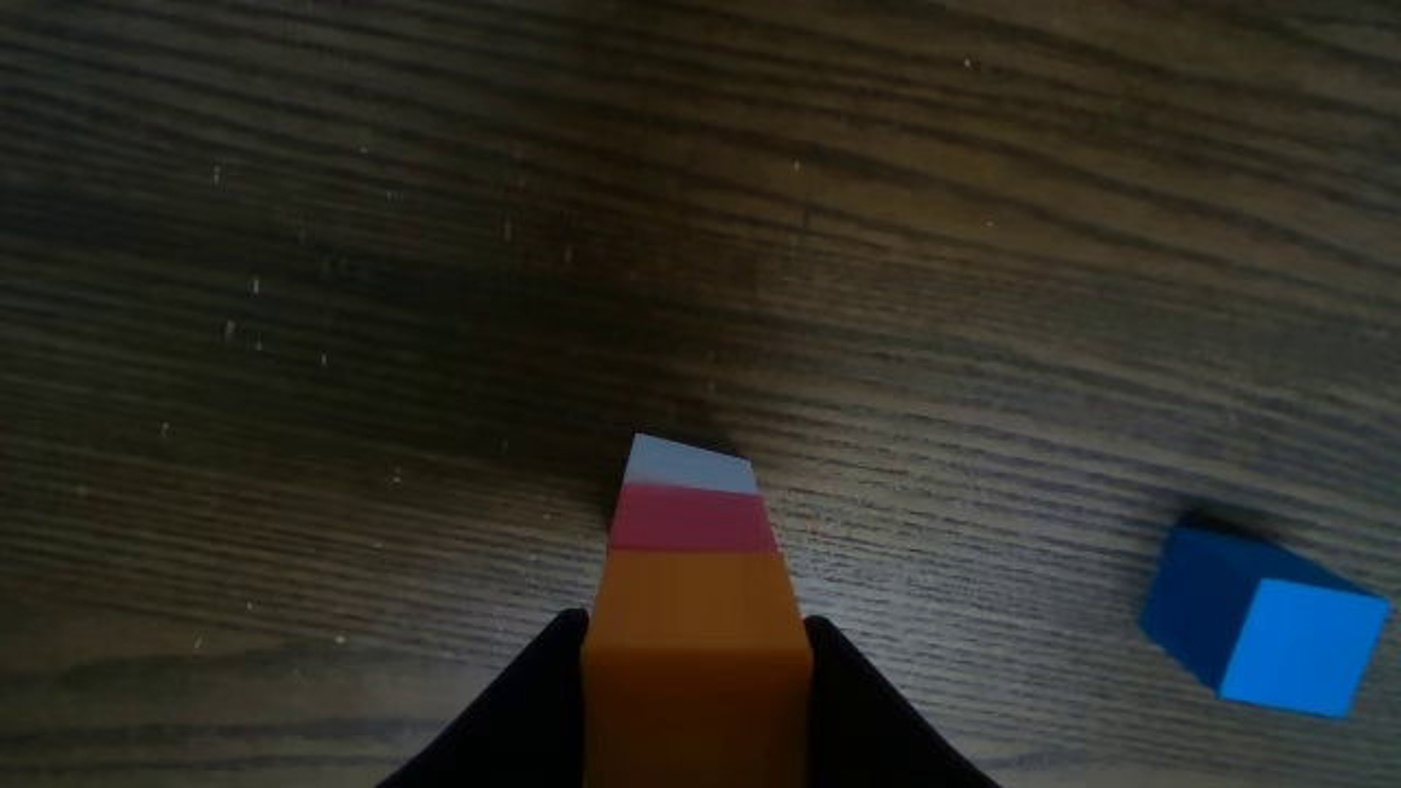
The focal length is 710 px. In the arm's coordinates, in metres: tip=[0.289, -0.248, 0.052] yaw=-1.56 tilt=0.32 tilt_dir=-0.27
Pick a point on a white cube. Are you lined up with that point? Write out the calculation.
White cube: pixel (690, 465)
Spot straight below the gripper: (686, 658)
Error right in the image ≈ 0.002 m
Error up in the image ≈ 0.014 m
Image right, in the arm's axes = (cos(yaw), sin(yaw)) = (cos(-1.56), sin(-1.56)) = (0.011, -1.000)
Image up, in the arm's axes = (-sin(yaw), cos(yaw)) = (1.000, 0.011)
Move = error right * image right + error up * image up = 0.002 * (0.011, -1.000) + 0.014 * (1.000, 0.011) = (0.014, -0.002) m
New position = tip + move = (0.289, -0.248) + (0.014, -0.002) = (0.303, -0.250) m
Length of the move = sqrt(0.014^2 + (-0.002)^2) = 0.014 m
Lined up (within 0.02 m)? 0.014 < 0.02, so yes
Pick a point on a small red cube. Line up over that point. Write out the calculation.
Small red cube: pixel (690, 519)
Spot straight below the gripper: (686, 658)
Error right in the image ≈ 0.001 m
Error up in the image ≈ 0.013 m
Image right, in the arm's axes = (cos(yaw), sin(yaw)) = (cos(-1.56), sin(-1.56)) = (0.011, -1.000)
Image up, in the arm's axes = (-sin(yaw), cos(yaw)) = (1.000, 0.011)
Move = error right * image right + error up * image up = 0.001 * (0.011, -1.000) + 0.013 * (1.000, 0.011) = (0.013, -0.001) m
New position = tip + move = (0.289, -0.248) + (0.013, -0.001) = (0.302, -0.249) m
Length of the move = sqrt(0.013^2 + (-0.001)^2) = 0.013 m
Lined up already (within 0.02 m)? 0.013 < 0.02, so yes
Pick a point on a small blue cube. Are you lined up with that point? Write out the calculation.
Small blue cube: pixel (1257, 624)
Spot straight below the gripper: (686, 658)
Error right in the image ≈ 0.111 m
Error up in the image ≈ -0.015 m (measured parallel to the ground, though from here the point appears above the landing spot)
Image right, in the arm's axes = (cos(yaw), sin(yaw)) = (cos(-1.56), sin(-1.56)) = (0.011, -1.000)
Image up, in the arm's axes = (-sin(yaw), cos(yaw)) = (1.000, 0.011)
Move = error right * image right + error up * image up = 0.111 * (0.011, -1.000) + (-0.015) * (1.000, 0.011) = (-0.014, -0.111) m
New position = tip + move = (0.289, -0.248) + (-0.014, -0.111) = (0.275, -0.359) m
Length of the move = sqrt((-0.014)^2 + (-0.111)^2) = 0.112 m
Lined up (within 0.02 m)? 0.112 >= 0.02, so no
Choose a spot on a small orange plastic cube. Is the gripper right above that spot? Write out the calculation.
Small orange plastic cube: pixel (690, 624)
Spot straight below the gripper: (686, 658)
Error right in the image ≈ 0.000 m
Error up in the image ≈ 0.011 m
Image right, in the arm's axes = (cos(yaw), sin(yaw)) = (cos(-1.56), sin(-1.56)) = (0.011, -1.000)
Image up, in the arm's axes = (-sin(yaw), cos(yaw)) = (1.000, 0.011)
Move = error right * image right + error up * image up = 0.000 * (0.011, -1.000) + 0.011 * (1.000, 0.011) = (0.011, 0.000) m
New position = tip + move = (0.289, -0.248) + (0.011, 0.000) = (0.300, -0.248) m
Length of the move = sqrt(0.011^2 + 0.000^2) = 0.011 m
Lined up (within 0.02 m)? 0.011 < 0.02, so yes
